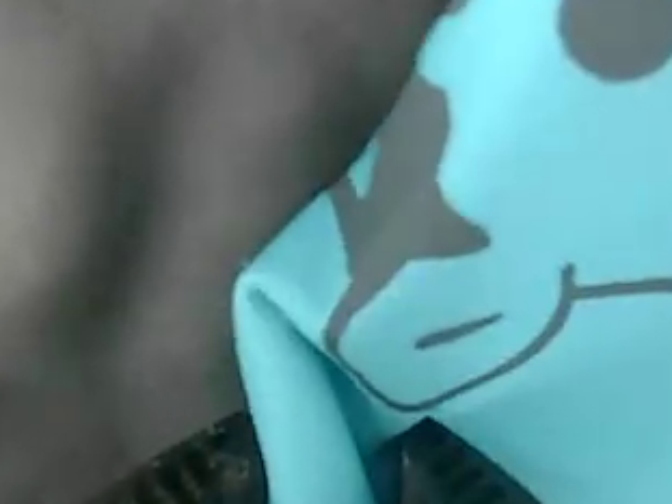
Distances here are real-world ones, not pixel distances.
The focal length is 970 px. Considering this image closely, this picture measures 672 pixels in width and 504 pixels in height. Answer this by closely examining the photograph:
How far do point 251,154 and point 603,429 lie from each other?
0.198ft

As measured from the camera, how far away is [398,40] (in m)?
0.130

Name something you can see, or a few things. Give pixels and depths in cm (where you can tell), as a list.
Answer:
- turquoise shirt (668,308)
- brown shirt (63,156): 13.5 cm

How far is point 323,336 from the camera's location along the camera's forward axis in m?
0.124

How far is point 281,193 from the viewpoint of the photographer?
0.134 meters

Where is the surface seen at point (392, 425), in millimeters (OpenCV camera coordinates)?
(8, 24, 132)

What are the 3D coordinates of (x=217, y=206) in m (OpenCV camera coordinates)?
(-0.016, -0.006, 0.134)

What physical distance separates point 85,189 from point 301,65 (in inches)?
1.34

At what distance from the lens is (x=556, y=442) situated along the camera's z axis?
132 mm

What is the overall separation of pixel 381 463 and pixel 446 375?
0.051ft

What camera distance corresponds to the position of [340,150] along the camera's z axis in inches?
5.24

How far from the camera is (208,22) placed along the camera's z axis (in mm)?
131

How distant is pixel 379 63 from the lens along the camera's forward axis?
13.1 cm

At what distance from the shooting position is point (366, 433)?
13.2cm
